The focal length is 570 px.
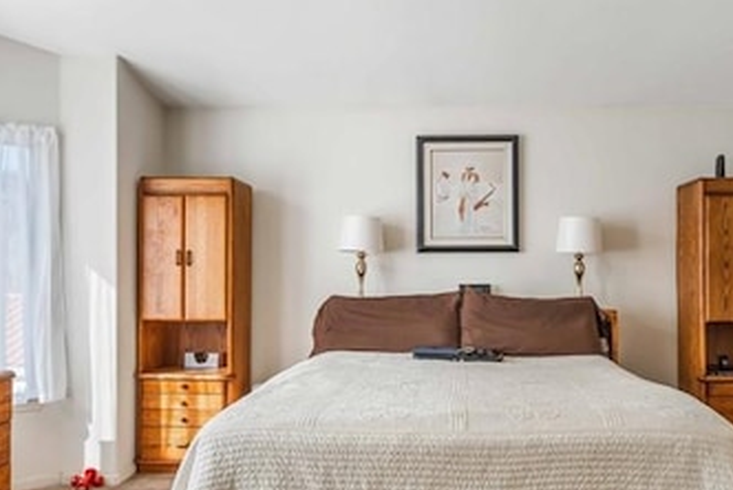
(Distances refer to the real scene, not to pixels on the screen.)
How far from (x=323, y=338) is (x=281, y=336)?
1.96ft

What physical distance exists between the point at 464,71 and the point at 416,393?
2181 mm

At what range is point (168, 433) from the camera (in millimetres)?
3510

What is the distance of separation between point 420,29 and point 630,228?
1.96 metres

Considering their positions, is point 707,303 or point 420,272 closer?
point 707,303

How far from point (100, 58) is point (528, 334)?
9.70 feet

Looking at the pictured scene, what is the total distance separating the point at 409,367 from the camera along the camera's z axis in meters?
2.73

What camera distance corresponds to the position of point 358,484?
157 cm

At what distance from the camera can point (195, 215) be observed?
3708 mm

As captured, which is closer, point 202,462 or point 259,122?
point 202,462

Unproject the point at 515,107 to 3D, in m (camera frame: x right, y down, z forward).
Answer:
(1.06, -0.94, 3.94)

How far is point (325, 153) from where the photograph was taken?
13.5 feet

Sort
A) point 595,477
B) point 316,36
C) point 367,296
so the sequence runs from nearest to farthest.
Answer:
point 595,477 → point 316,36 → point 367,296

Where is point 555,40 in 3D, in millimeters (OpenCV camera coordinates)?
(1032, -1080, 3068)

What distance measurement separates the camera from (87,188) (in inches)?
140

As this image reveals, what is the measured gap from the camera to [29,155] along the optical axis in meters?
3.48

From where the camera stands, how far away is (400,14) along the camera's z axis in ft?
9.58

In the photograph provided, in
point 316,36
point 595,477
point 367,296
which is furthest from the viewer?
point 367,296

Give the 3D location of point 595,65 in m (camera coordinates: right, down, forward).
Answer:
(1.35, -1.04, 3.30)

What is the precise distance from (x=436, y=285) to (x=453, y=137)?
1029 millimetres

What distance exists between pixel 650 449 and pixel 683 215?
261 cm

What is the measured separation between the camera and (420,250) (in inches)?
155

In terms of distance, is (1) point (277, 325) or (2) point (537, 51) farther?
(1) point (277, 325)
